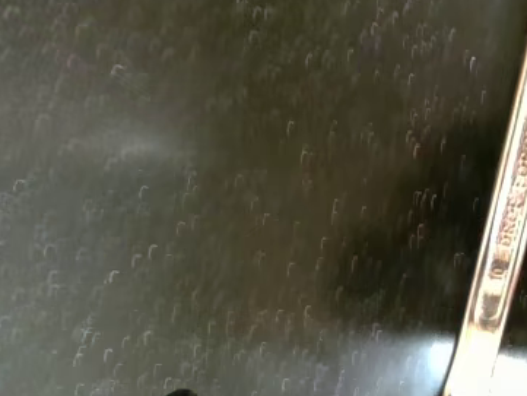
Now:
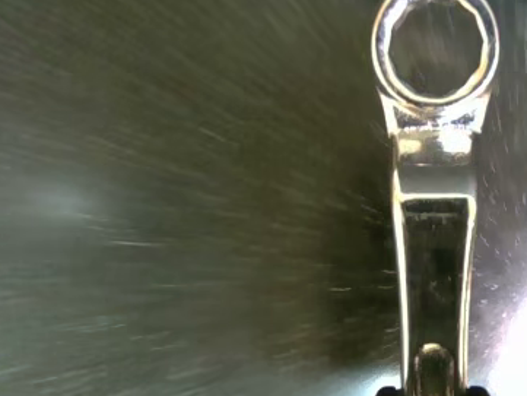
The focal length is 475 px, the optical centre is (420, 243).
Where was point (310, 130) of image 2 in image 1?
out of view
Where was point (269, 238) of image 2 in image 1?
[394, 3]
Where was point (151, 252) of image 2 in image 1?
[270, 20]
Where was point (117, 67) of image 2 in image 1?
out of view
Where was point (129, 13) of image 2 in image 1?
out of view
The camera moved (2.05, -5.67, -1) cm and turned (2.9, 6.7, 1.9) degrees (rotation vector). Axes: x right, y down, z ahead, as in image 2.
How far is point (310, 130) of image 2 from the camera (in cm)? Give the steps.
Same point in image 1: out of view, so can't triangulate
Estimated depth ≈ 13.6 cm
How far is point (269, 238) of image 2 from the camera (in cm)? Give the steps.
Same point in image 1: (394, 3)
Lens distortion: small
With the camera's turn undone = (394, 3) rotated by (-2.9, -6.7, -1.9) degrees = (331, 31)
Parallax in y = 31 − 238 = -207 px
Pixels from centre = 31 − 243 = -212 px
Depth = (focal length × move down − pixels from centre × move ahead) / parallax = (475 × (-5.67) − (-212) × (-1)) / (-207) = (-2693.25 − 212) / (-207) = -2905.25 / (-207) = 14.0 cm
